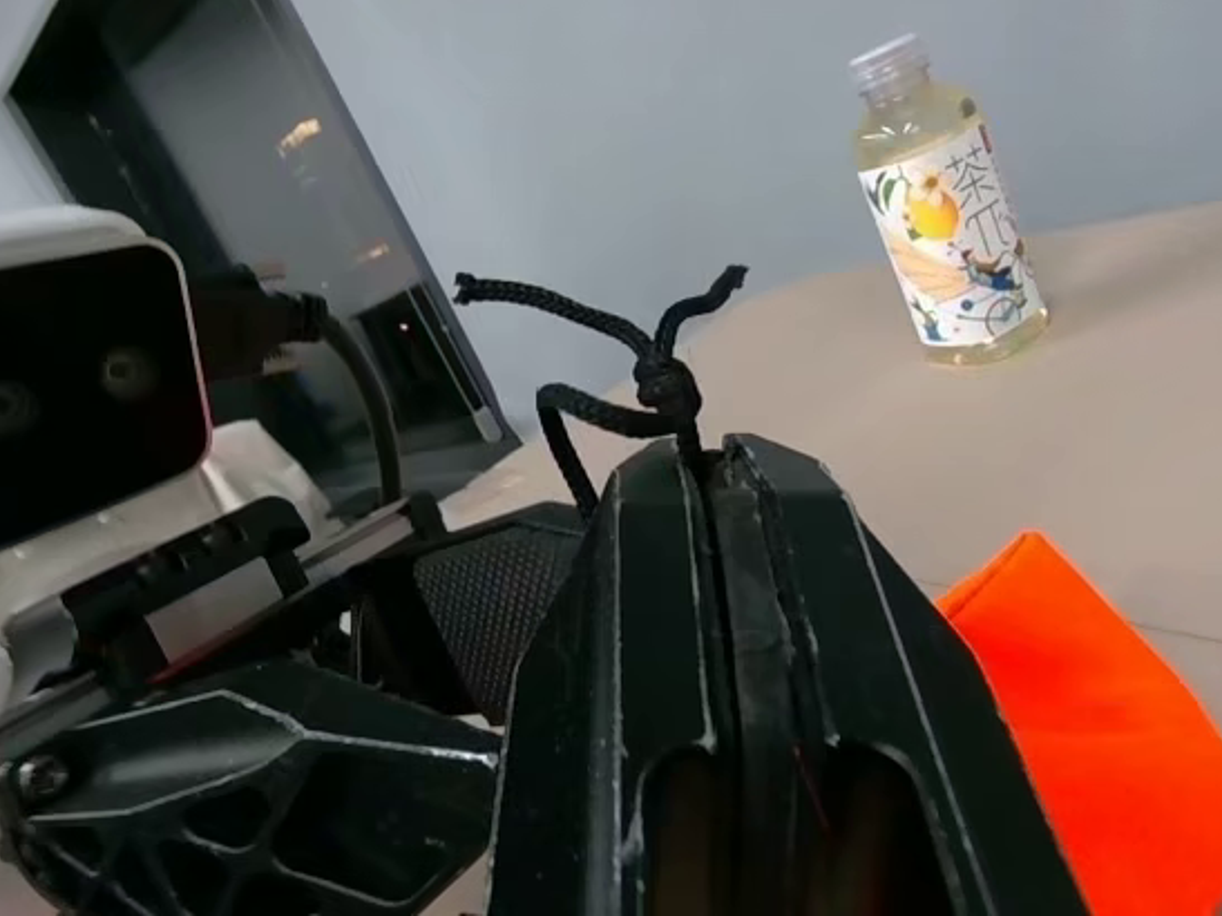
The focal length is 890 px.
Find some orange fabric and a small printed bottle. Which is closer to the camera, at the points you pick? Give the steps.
Orange fabric: pixel (1084, 702), depth ≈ 19.5 cm
Small printed bottle: pixel (930, 179), depth ≈ 44.1 cm
Comparison: 19.5 < 44.1
Answer: orange fabric
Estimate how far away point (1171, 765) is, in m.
0.188
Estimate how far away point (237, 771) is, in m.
0.088
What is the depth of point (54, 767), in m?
0.103
